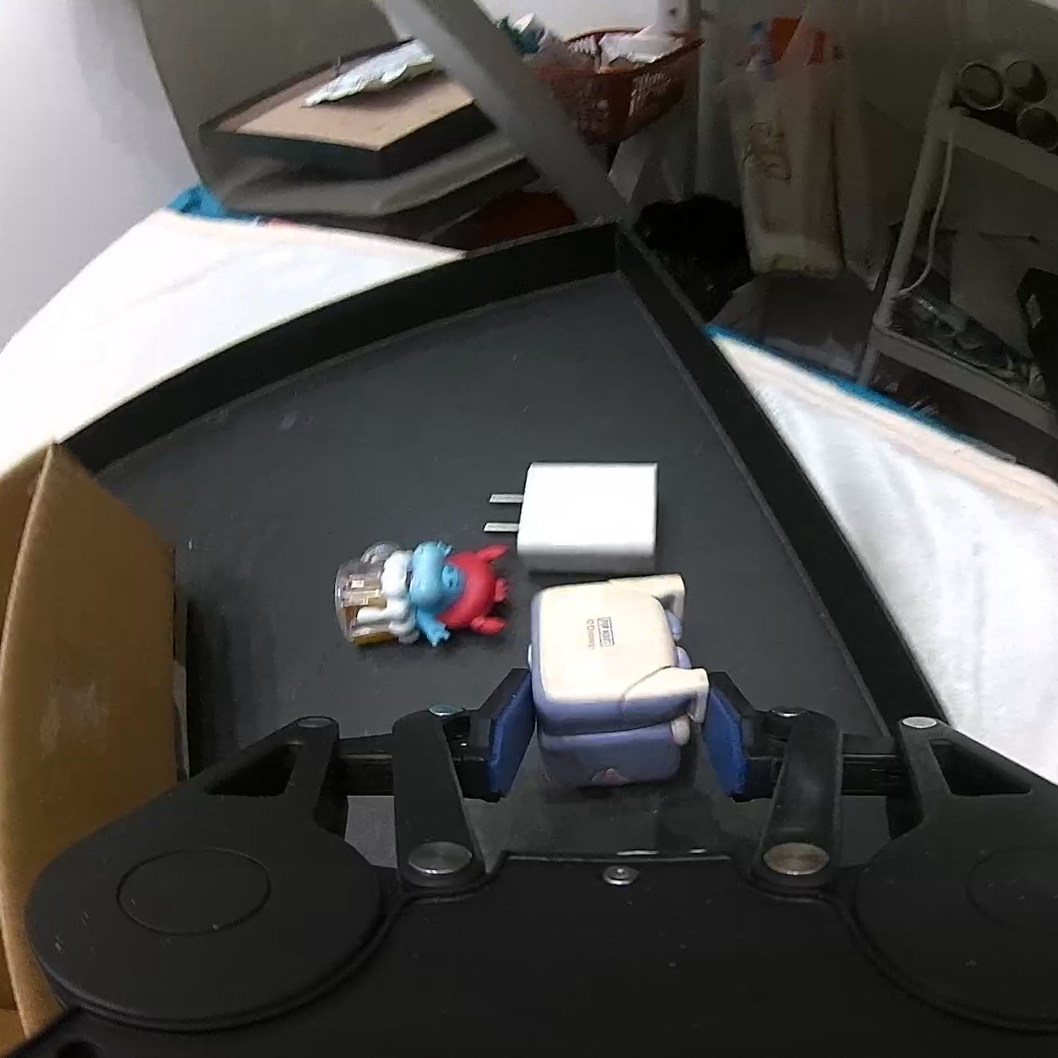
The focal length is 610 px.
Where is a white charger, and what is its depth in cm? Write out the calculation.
Position in the image: (586, 516)
Edge pixels: (569, 571), (571, 464)
Size in pixels = sqrt((571 - 569)^2 + (571 - 464)^2) = 107 px
Actual size: about 3.8 cm
Distance = focal length * actual size / size in pixels = 610 * 3.8 / 107 = 21.7 cm
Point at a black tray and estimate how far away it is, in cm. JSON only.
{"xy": [378, 417], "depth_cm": 25.3}
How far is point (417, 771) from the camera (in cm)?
7.5
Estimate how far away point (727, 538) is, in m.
0.216
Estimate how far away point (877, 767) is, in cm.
8.3
